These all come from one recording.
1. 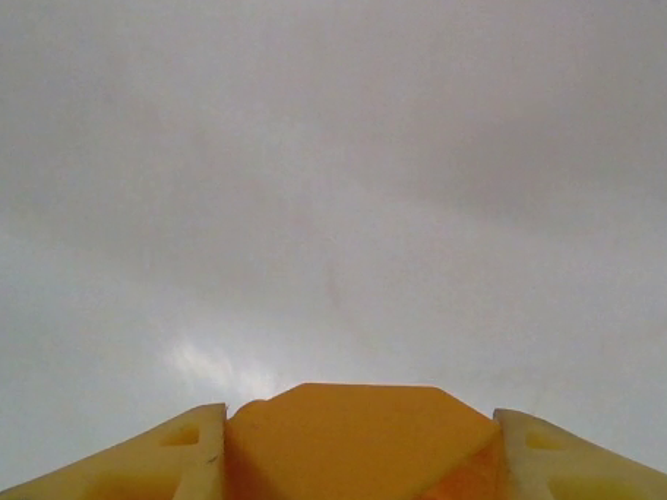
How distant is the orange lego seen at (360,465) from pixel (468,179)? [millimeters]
113 mm

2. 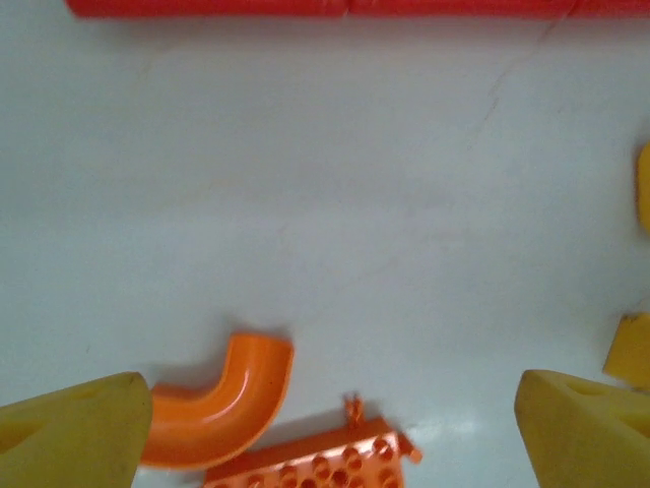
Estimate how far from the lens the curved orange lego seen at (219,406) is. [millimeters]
About 188 mm.

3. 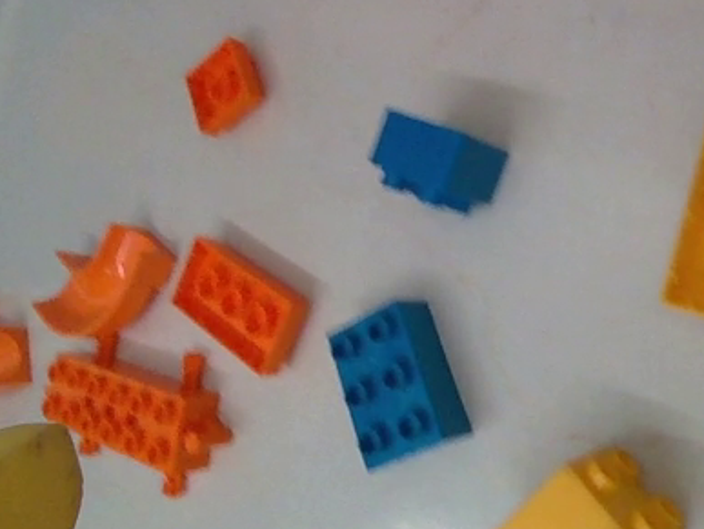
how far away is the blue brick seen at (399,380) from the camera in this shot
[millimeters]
Approximately 227 mm.

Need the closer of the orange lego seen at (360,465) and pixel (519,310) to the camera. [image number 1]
The orange lego seen at (360,465) is closer.

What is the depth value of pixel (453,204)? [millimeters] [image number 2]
It's roughly 227 mm from the lens.

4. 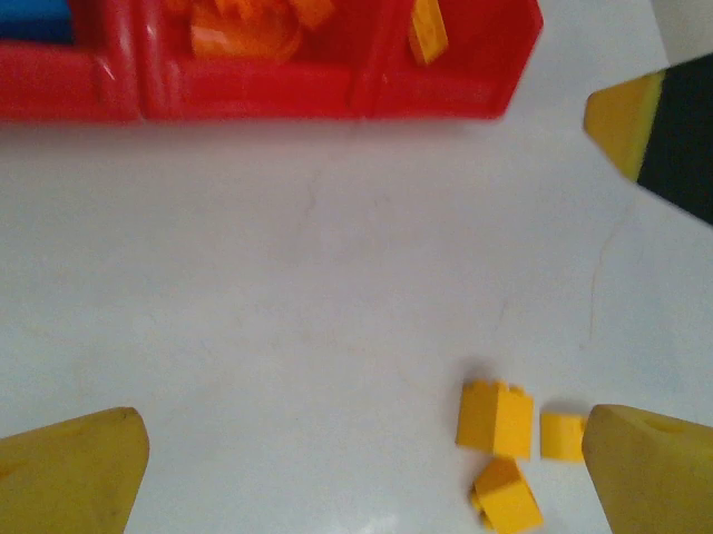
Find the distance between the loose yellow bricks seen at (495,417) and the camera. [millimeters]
The loose yellow bricks seen at (495,417) sits about 258 mm away.

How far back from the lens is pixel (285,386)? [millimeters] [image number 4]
Looks like 228 mm.

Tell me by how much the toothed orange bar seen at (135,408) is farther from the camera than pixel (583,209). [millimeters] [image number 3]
It's 98 mm farther away.

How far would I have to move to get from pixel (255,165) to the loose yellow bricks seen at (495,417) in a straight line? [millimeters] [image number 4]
approx 202 mm

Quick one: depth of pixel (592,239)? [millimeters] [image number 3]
It's about 214 mm away.

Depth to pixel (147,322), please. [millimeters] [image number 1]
The camera is 209 mm from pixel (147,322).

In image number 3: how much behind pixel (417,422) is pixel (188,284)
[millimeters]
Just about 92 mm.

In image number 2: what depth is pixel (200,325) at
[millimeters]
Depth: 201 mm.

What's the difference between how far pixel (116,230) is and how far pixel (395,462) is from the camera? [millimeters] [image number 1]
Close to 130 mm.

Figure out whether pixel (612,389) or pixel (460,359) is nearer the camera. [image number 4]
Looks like pixel (460,359).

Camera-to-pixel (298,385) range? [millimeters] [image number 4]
Estimated at 232 mm.

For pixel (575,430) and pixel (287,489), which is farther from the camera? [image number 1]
Pixel (575,430) lies farther out.

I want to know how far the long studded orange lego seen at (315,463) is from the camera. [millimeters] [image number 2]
About 191 mm.

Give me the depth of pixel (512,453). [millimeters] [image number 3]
The depth is 226 mm.

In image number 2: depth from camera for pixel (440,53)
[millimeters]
Its depth is about 226 mm.

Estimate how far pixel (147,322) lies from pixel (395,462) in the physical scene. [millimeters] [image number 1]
Straight line: 152 mm.

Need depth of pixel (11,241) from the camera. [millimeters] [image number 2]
I'd estimate 185 mm.

